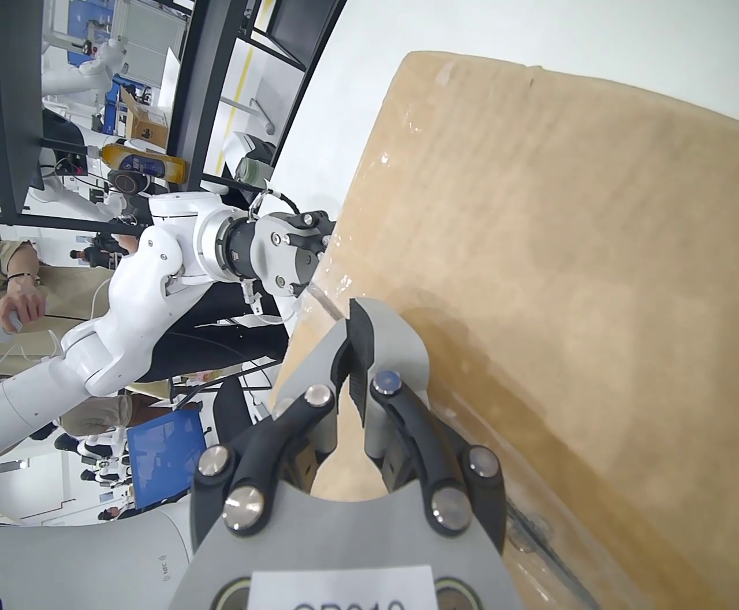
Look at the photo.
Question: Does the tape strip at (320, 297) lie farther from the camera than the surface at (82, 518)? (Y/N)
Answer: N

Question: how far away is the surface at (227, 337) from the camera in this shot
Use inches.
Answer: 37.9 inches.

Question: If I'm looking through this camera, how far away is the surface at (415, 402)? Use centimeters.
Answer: 7.5 centimeters, roughly.

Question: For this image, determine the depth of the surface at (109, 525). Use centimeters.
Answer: About 42.2 centimeters from the camera.

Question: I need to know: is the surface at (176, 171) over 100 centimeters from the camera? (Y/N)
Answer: N

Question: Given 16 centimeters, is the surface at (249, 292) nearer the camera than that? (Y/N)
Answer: N

